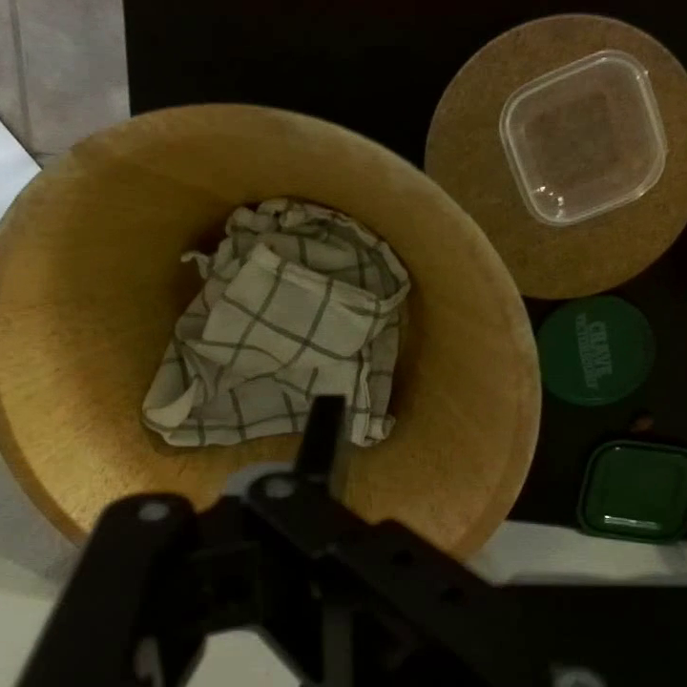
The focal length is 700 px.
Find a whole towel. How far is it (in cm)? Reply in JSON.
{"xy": [291, 324], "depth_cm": 45.9}
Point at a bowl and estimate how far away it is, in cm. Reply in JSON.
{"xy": [71, 315], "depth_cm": 42.1}
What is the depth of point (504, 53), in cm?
42.6
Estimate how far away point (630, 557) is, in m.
0.557
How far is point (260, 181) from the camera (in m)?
0.427
